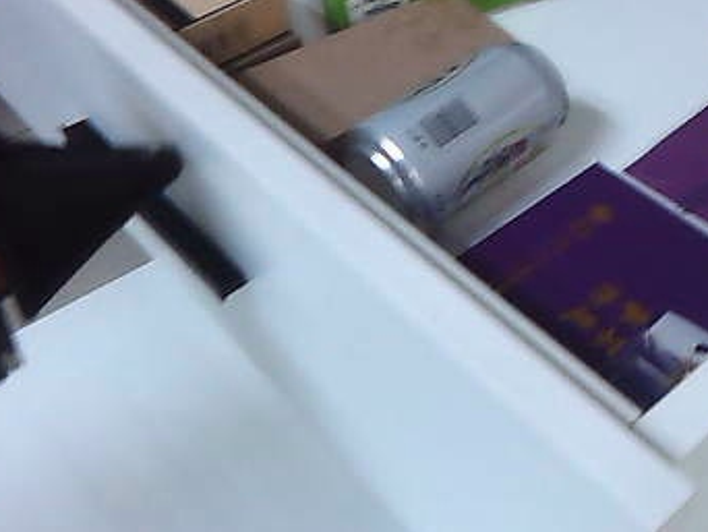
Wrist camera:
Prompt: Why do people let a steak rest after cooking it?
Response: Resting helps the meat keep its juices when it's cut.

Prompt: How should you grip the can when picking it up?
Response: Gently around its middle, without squeezing hard.

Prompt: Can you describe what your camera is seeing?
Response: A tilted, slightly blurry view shows a white panel or drawer edge, with a silver can, a brown box-like object and flat purple items behind it, and a dark object at the left.

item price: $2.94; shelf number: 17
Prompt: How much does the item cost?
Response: The item costs $2.94.

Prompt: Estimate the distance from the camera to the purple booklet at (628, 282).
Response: 44.6 centimeters.

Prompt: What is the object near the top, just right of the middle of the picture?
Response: It's a silver can lying on its side.

